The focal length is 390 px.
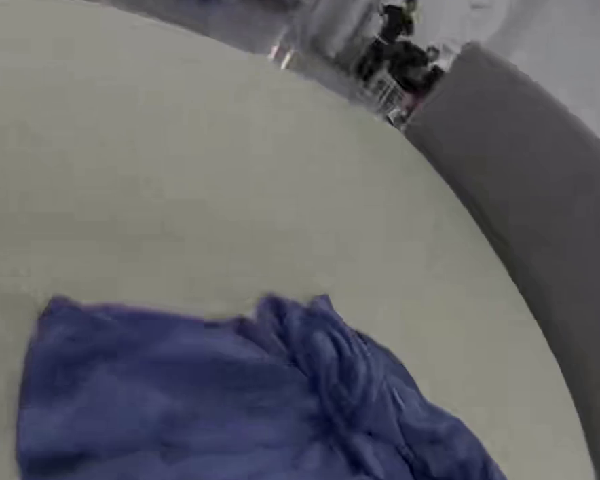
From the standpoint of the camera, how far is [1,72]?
410 millimetres

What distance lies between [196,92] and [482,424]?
0.701m

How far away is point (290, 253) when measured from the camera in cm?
46.0

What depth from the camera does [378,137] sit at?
119.0cm

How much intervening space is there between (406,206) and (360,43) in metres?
6.466

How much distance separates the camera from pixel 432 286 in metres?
0.654

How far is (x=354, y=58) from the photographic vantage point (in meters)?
6.533

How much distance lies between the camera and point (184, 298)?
31.8cm

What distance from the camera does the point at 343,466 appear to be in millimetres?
287

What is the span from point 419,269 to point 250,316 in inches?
16.17

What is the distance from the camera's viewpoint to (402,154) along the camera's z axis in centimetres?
123.2

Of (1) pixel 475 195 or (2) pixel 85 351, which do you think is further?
(1) pixel 475 195

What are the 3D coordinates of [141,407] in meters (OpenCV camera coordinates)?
(-0.099, 0.108, 0.217)

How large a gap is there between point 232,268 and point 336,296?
0.138m

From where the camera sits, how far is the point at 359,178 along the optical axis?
2.586ft

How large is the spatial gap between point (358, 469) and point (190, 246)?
0.847 feet

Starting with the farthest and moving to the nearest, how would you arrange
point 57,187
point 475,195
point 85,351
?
point 475,195
point 57,187
point 85,351

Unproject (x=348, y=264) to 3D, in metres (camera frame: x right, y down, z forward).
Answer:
(0.065, 0.031, 0.523)

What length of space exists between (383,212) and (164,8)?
4039mm

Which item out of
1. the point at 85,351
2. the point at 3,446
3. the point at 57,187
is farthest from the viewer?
the point at 57,187

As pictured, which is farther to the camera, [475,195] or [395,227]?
[475,195]

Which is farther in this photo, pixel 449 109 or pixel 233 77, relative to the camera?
pixel 449 109

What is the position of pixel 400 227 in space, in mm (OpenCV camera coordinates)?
(191, -27, 738)
